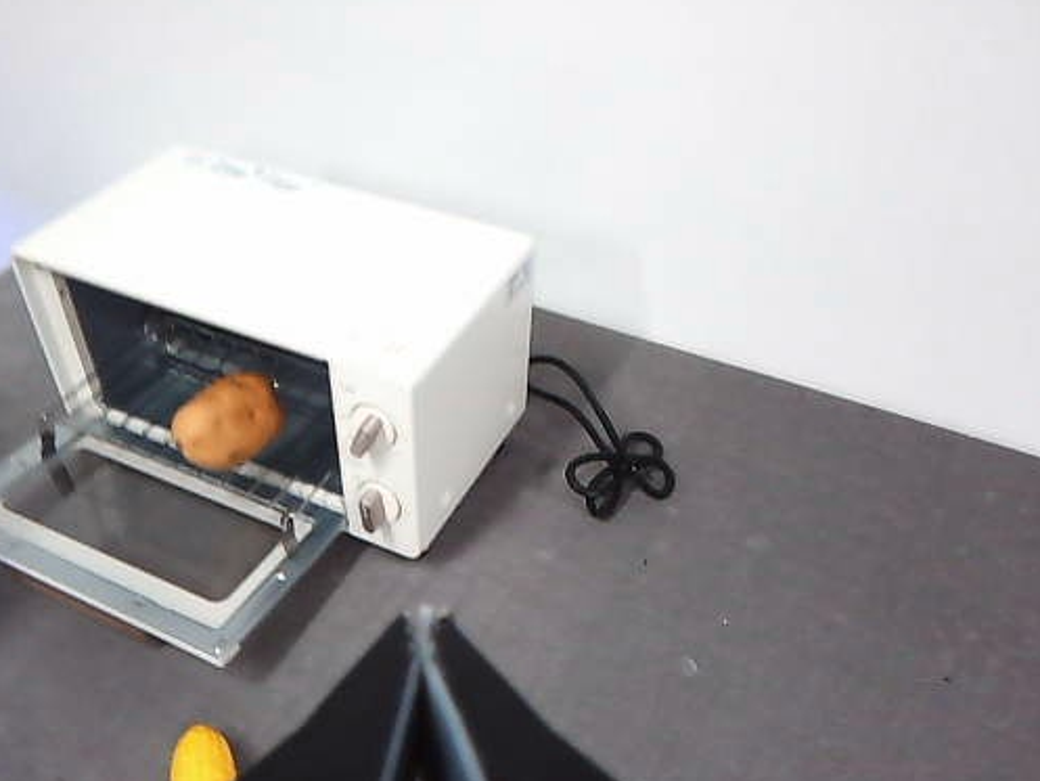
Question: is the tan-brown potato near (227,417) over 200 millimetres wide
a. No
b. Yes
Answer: a

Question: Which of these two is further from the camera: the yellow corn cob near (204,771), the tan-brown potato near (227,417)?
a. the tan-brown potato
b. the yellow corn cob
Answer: a

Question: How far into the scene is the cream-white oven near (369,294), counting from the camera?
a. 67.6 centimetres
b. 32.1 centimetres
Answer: a

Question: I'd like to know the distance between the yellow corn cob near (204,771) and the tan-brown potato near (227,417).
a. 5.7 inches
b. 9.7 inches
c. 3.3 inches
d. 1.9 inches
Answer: b

